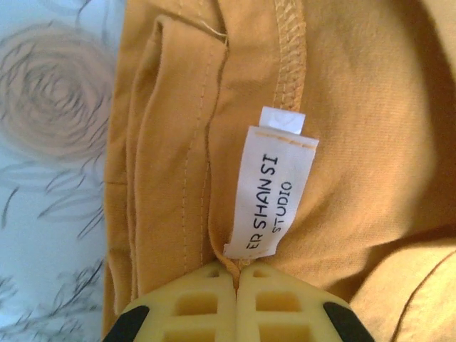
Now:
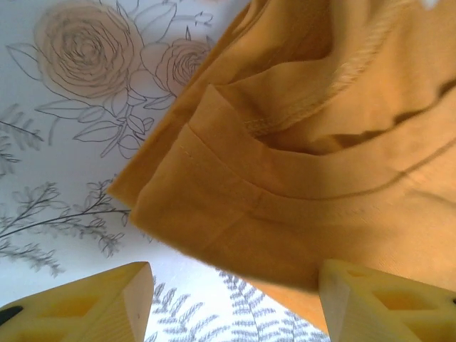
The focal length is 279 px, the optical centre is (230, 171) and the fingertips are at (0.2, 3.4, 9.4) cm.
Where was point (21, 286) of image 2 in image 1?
out of view
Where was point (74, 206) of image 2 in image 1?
[39, 305]
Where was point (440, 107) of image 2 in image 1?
out of view
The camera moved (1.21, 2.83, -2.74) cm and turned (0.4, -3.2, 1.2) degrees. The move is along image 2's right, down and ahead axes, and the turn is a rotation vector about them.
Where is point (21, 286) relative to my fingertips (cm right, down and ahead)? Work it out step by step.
Match in image 1: out of view, so can't triangulate
Depth: about 11.2 cm
Right of the camera = (x - centre x) * depth / focal length = (21 - 230) * 11.2 / 279 = -8.4 cm
Down from the camera = (y - centre y) * depth / focal length = (286 - 171) * 11.2 / 279 = 4.6 cm
From the fingertips = (right, down, depth) - fingertips = (-8.4, 4.6, 11.2) - (0.2, 3.4, 9.4) = (-8.6, 1.2, 1.8) cm
If I closed now, would that point be between the fingertips? no
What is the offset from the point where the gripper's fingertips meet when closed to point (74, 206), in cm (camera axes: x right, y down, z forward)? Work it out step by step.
Match in image 1: (39, 305)
Lens distortion: small
Corrected for the turn = (39, 305) rotated by (-0.4, 3.2, -1.2) degrees = (63, 306)
Shift in y = 306 - 206 = 100 px
Pixels from centre = 306 - 171 = 135 px
Depth = (focal length * move down - pixels from centre * move ahead) / shift = (279 * 2.83 - 135 * (-2.74)) / 100 = (789.57 - (-369.9)) / 100 = 1159.47 / 100 = 11.6 cm
Right of the camera = (x - centre x) * depth / focal length = (74 - 230) * 11.6 / 279 = -6.5 cm
Down from the camera = (y - centre y) * depth / focal length = (206 - 171) * 11.6 / 279 = 1.5 cm
From the fingertips = (right, down, depth) - fingertips = (-6.5, 1.5, 11.6) - (0.2, 3.4, 9.4) = (-6.7, -1.9, 2.2) cm
If I closed now, would that point be between the fingertips? no
